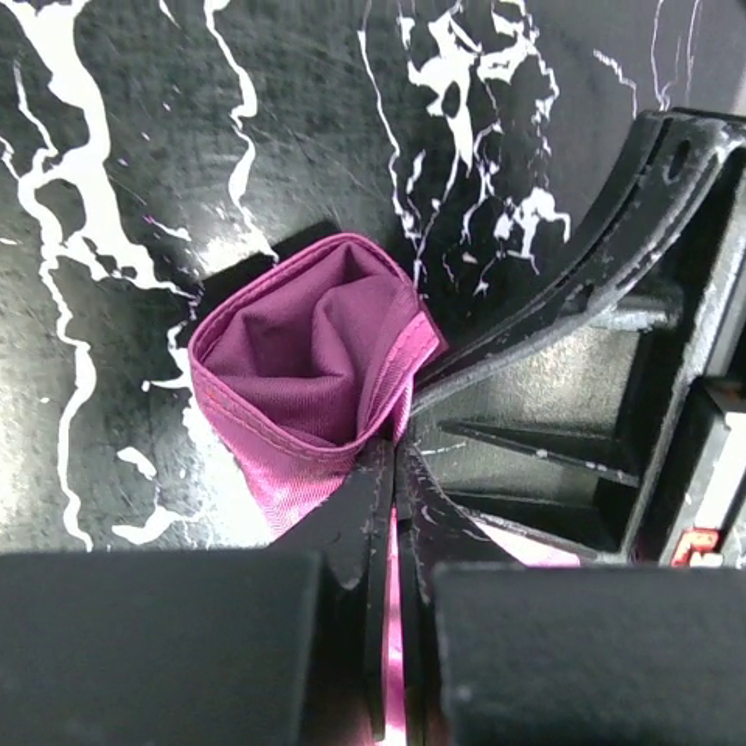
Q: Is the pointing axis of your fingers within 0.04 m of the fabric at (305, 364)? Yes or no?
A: yes
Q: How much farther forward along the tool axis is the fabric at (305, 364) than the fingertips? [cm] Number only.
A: 2.7
